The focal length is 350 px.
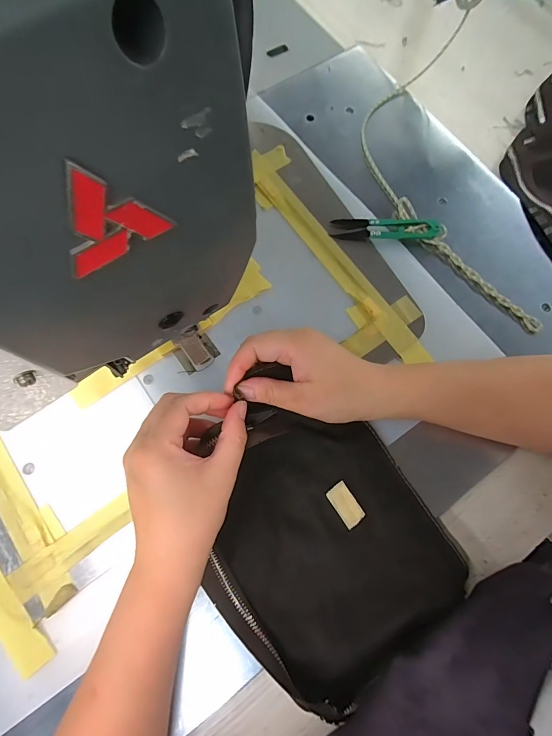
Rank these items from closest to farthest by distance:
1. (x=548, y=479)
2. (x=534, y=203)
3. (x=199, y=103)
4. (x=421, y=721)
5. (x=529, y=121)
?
(x=199, y=103), (x=421, y=721), (x=548, y=479), (x=534, y=203), (x=529, y=121)

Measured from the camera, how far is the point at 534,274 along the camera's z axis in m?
0.36

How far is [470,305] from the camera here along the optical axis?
344mm

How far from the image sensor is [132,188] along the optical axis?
0.11 metres

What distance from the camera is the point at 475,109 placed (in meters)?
0.44

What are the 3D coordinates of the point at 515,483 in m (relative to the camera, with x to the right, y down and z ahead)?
(0.213, 0.102, 0.315)

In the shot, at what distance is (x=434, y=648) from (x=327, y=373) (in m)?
0.19

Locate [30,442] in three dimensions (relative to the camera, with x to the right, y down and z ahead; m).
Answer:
(-0.205, 0.062, 0.295)

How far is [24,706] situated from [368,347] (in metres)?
0.37

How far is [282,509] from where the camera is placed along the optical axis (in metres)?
0.28

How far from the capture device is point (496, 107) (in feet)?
1.44

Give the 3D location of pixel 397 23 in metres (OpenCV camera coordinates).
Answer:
(0.162, -0.460, 0.473)

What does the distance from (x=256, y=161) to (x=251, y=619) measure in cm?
42.1

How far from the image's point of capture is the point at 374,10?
0.48 metres

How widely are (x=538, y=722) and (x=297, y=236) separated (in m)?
0.38

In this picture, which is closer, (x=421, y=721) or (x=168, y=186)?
(x=168, y=186)

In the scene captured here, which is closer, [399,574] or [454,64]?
[399,574]

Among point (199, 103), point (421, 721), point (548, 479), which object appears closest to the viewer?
point (199, 103)

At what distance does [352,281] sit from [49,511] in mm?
328

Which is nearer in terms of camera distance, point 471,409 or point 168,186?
point 168,186

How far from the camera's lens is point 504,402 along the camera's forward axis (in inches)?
10.14

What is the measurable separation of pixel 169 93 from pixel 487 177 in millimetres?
413

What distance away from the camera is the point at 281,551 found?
27.4cm
